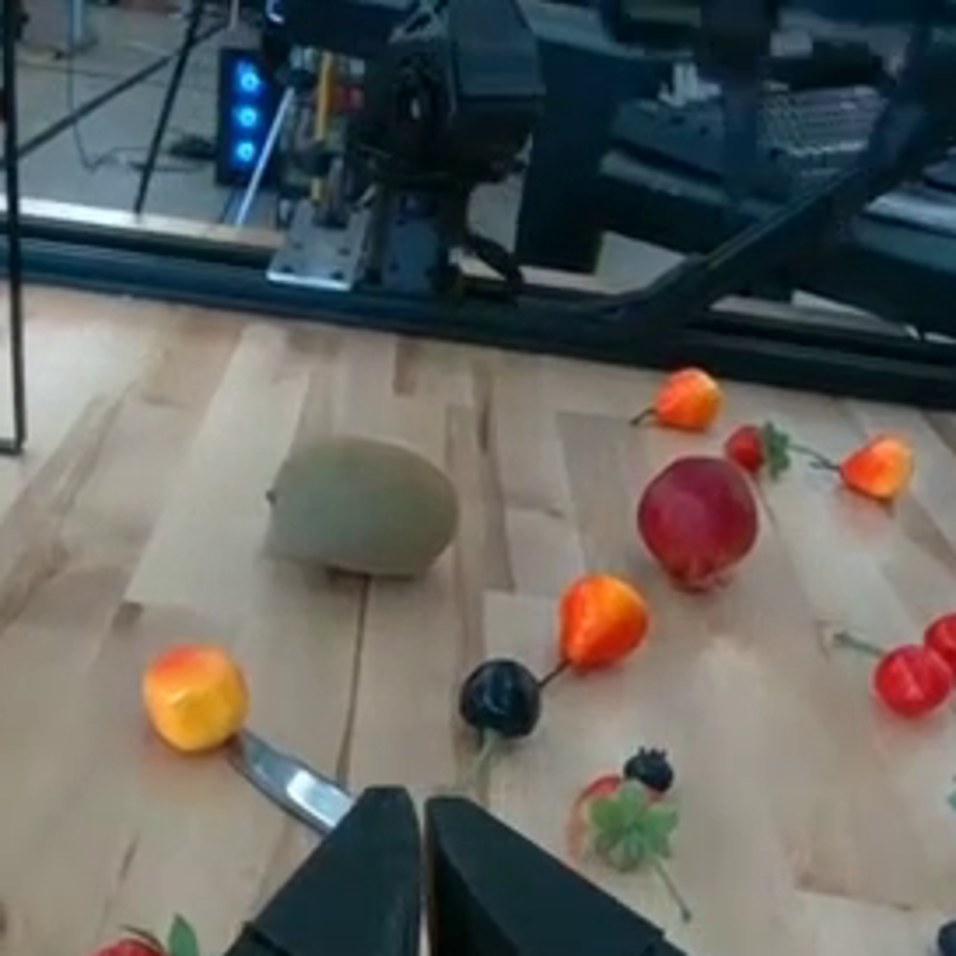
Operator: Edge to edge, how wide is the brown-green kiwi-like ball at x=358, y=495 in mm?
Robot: 70mm
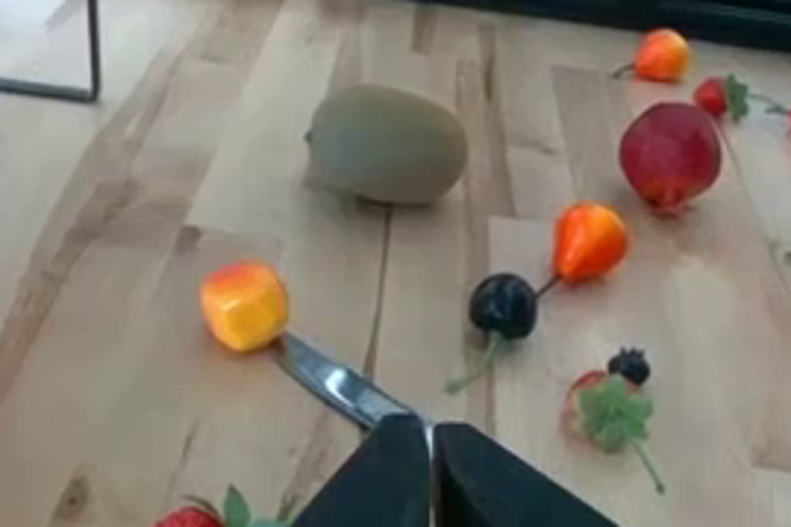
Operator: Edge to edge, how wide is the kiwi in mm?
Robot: 48mm
